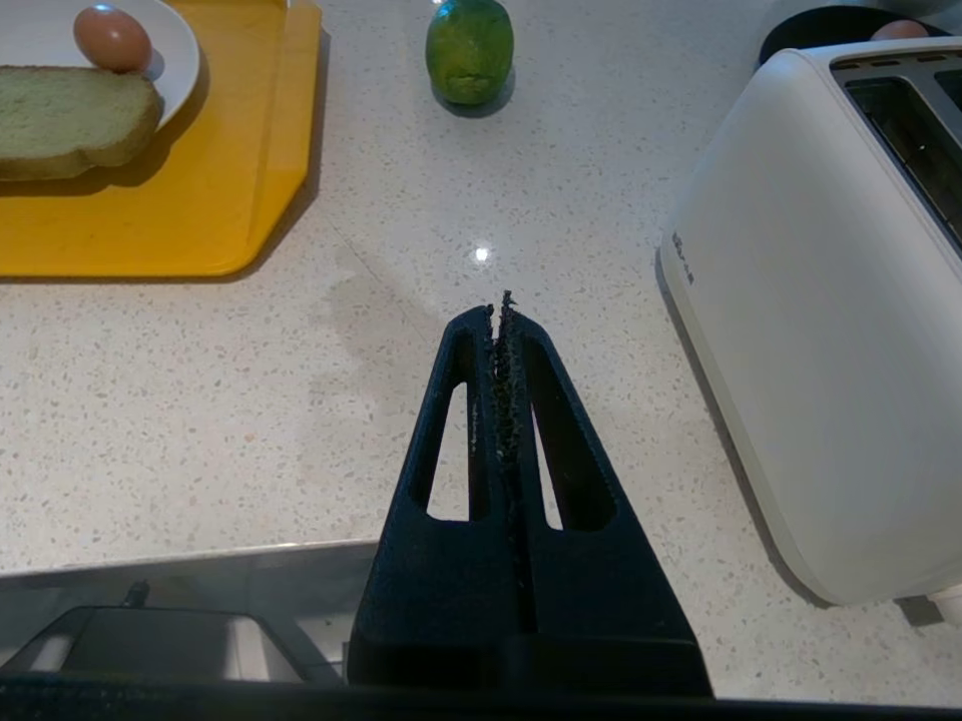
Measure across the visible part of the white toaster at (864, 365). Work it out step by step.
Actual size: about 24.4 cm
Edge pixels: (864, 43), (864, 601)
Apparent size = 601 - 43 = 558 px
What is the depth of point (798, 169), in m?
0.277
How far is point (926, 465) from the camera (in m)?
0.228
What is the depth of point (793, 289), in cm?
28.7
